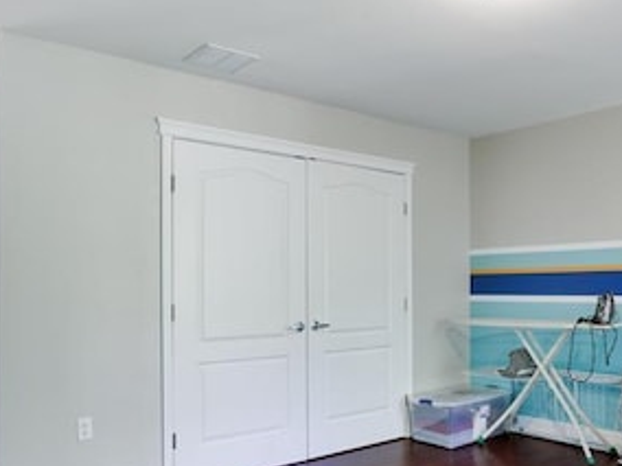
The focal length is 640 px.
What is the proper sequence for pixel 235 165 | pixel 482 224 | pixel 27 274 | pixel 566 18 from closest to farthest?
pixel 566 18 → pixel 27 274 → pixel 235 165 → pixel 482 224

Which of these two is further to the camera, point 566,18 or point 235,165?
point 235,165

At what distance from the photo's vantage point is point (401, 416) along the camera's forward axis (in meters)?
4.85

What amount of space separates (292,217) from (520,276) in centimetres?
191

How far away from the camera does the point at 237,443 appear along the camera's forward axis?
409 centimetres

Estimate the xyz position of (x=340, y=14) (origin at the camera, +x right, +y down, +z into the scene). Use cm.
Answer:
(16, -102, 310)

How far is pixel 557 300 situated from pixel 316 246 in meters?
1.87

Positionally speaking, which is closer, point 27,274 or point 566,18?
point 566,18

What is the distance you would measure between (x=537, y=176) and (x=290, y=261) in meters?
2.07

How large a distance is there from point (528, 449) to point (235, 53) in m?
3.23

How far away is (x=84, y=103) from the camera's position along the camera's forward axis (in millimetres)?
3769

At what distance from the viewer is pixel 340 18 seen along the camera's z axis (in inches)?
124

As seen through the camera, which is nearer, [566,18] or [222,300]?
[566,18]

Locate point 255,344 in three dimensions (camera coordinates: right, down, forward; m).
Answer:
(-0.33, 0.73, 4.22)

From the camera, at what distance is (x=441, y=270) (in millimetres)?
5197

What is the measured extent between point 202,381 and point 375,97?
2158 mm

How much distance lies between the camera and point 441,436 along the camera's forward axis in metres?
4.53

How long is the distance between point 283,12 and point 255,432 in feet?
8.34

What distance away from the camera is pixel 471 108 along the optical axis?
4548 mm

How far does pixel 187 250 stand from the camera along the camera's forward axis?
4024mm

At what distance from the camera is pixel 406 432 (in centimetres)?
486

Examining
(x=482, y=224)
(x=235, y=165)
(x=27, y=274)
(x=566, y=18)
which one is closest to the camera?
(x=566, y=18)

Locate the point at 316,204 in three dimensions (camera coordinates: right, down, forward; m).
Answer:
(0.07, -0.19, 4.55)
